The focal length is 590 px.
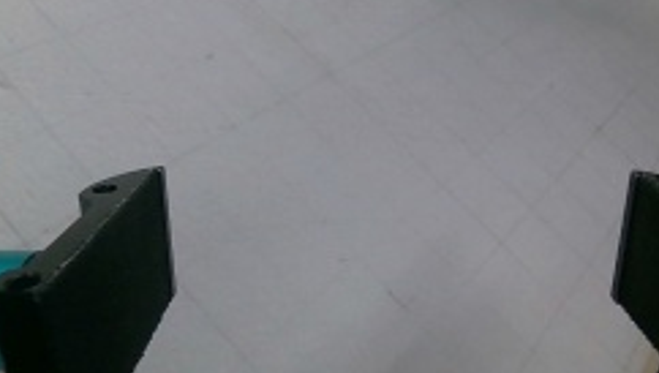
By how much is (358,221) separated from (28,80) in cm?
8.9

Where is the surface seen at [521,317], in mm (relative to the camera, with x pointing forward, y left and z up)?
(157, -51, -35)

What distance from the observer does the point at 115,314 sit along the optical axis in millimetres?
74

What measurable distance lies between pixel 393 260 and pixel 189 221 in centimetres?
5.2

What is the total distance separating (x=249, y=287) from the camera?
0.440ft

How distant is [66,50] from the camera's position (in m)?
0.153

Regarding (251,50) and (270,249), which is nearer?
(270,249)

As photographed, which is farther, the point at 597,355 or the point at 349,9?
the point at 349,9

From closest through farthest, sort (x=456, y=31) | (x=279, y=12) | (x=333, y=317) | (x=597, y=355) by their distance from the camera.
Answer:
1. (x=333, y=317)
2. (x=597, y=355)
3. (x=279, y=12)
4. (x=456, y=31)

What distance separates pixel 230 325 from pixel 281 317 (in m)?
0.012

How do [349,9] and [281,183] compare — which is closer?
[281,183]

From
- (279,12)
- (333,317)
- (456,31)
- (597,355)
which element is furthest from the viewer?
(456,31)

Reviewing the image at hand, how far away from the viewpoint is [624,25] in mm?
270

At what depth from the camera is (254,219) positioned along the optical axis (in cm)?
14.5

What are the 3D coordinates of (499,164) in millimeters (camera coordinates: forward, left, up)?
(187, -54, 7)

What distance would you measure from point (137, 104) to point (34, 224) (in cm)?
4.1

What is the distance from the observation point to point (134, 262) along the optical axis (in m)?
0.078

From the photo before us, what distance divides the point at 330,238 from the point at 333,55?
67 mm

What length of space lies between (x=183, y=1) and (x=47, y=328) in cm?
13.9

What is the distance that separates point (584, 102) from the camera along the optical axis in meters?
0.224

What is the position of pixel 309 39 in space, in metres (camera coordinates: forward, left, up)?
(0.188, 0.006, 0.047)

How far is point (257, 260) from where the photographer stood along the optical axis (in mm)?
139

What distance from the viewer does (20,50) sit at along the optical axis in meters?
0.148
